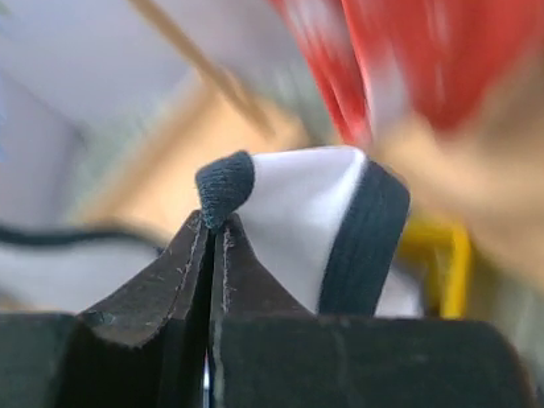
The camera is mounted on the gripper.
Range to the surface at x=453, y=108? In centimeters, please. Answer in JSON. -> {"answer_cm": 45.4}
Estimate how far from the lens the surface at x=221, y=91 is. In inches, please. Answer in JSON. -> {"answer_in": 25.6}
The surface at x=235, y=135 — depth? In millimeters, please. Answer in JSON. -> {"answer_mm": 752}
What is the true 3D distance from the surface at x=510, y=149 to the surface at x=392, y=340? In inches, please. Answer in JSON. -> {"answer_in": 22.5}
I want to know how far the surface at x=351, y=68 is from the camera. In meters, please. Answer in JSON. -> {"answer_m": 0.385}
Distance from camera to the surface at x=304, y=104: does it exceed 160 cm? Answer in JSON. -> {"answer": false}
